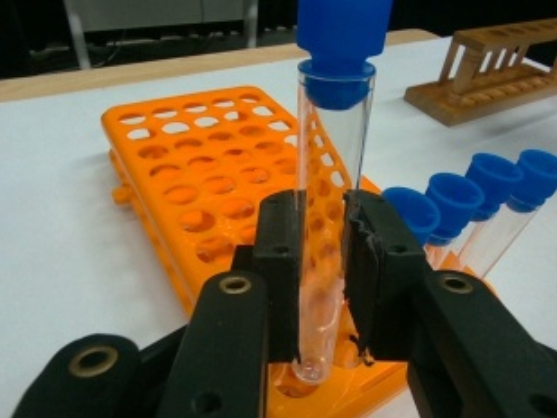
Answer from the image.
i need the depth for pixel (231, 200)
It's about 20.9cm away.
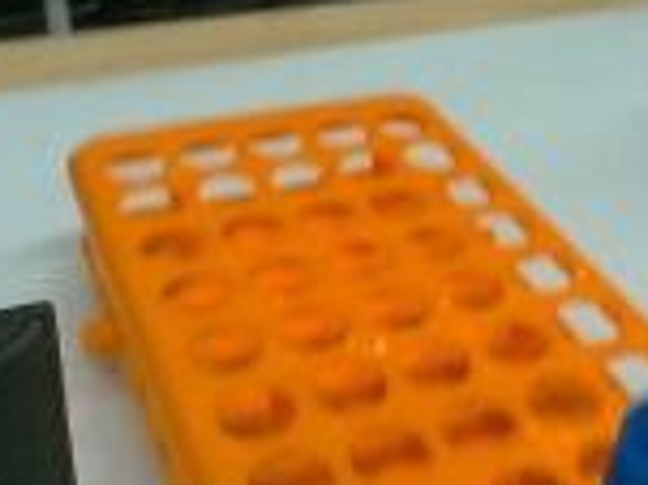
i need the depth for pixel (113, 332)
It's about 26.6cm away.
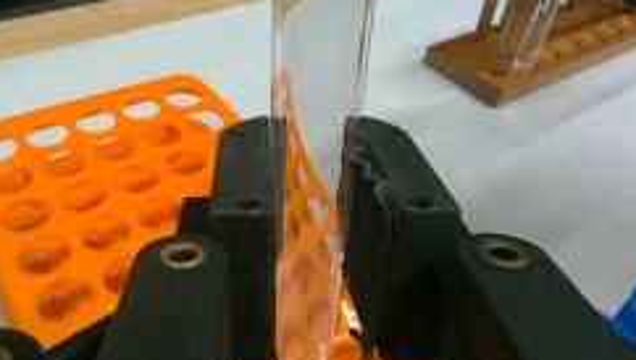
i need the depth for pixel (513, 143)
It's about 36.9cm away.
